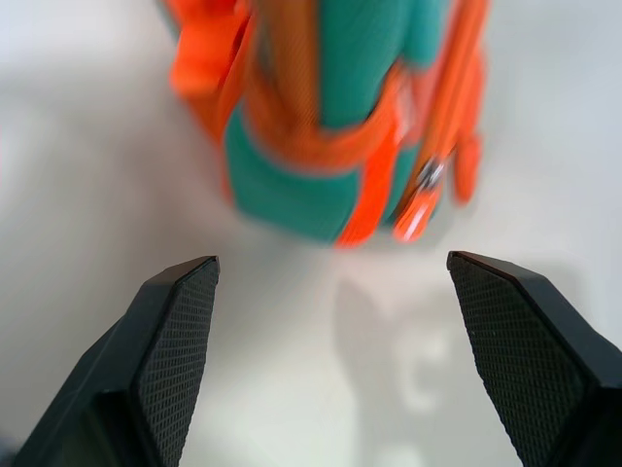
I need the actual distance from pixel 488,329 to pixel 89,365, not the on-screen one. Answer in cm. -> Around 7.9 cm
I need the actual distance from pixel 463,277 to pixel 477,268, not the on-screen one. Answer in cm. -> Around 1.0 cm
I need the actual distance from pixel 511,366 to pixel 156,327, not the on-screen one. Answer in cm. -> Around 6.8 cm
